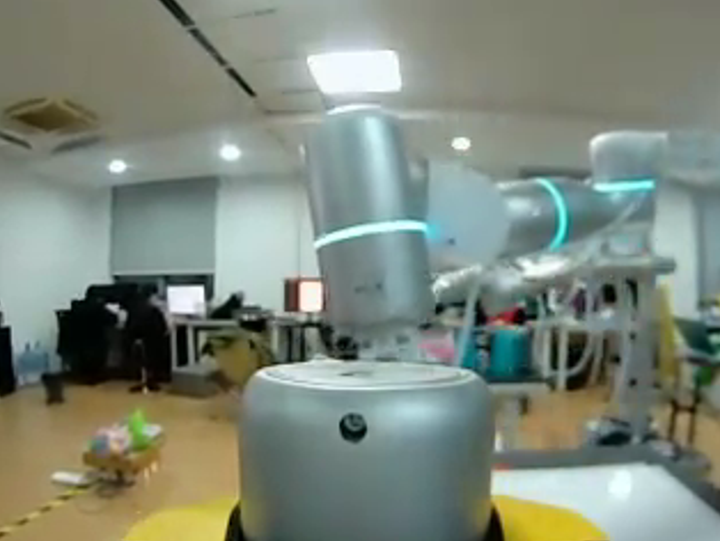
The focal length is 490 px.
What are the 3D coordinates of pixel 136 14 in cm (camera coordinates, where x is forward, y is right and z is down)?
(228.5, -127.8, -146.9)

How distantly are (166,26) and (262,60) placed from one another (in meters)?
0.77

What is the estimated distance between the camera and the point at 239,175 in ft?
17.63

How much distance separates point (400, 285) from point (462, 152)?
470.2cm

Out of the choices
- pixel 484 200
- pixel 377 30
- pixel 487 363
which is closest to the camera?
pixel 484 200

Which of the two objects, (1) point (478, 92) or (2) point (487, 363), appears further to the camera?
(1) point (478, 92)

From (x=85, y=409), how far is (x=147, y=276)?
2106 millimetres

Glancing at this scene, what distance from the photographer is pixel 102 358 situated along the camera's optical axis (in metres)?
4.84

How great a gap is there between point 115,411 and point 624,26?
4.77 meters

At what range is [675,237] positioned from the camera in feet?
13.28

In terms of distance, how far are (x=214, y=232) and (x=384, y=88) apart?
276.2cm

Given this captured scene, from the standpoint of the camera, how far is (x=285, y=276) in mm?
5239

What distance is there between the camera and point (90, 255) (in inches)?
211.67

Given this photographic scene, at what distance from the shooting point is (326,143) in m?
0.40

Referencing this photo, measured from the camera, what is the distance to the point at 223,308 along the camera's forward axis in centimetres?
513.7

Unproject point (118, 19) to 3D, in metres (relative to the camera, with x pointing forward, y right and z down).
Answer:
(2.284, -1.398, -1.461)

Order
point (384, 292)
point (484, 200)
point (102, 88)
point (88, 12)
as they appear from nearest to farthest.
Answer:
point (384, 292)
point (484, 200)
point (88, 12)
point (102, 88)

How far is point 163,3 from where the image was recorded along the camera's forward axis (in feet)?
7.24

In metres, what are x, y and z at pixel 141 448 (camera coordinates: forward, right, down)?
(2.376, -1.224, 0.972)

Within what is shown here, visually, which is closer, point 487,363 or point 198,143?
point 487,363

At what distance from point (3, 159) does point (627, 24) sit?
222.55 inches

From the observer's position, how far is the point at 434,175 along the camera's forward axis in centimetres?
46.3

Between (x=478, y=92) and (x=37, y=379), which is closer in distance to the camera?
(x=478, y=92)
